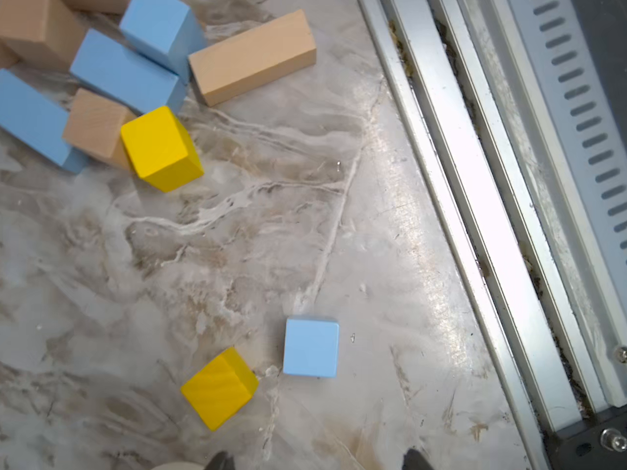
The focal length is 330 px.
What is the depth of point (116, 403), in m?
0.212
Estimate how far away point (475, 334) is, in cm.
21.7
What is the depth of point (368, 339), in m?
0.216
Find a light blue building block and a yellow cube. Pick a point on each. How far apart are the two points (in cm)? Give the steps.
Light blue building block: pixel (22, 111), depth ≈ 19.9 cm
Yellow cube: pixel (218, 389), depth ≈ 18.4 cm
Offset in the image plane ≈ 19.6 cm
Depth offset = 19.9 − 18.4 = 1.5 cm
Total distance = √(offset in the image plane² + depth offset²) = √(19.6² + 1.5²) = 19.7 cm
